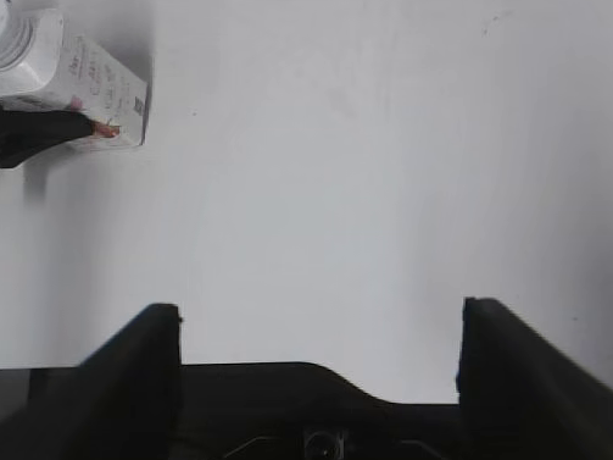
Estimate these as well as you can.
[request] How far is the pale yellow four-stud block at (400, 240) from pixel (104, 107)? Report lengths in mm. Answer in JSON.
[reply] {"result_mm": null}
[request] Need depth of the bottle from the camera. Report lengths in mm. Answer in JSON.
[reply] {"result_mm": 373}
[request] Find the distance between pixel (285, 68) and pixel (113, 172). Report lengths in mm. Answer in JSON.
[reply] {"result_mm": 145}
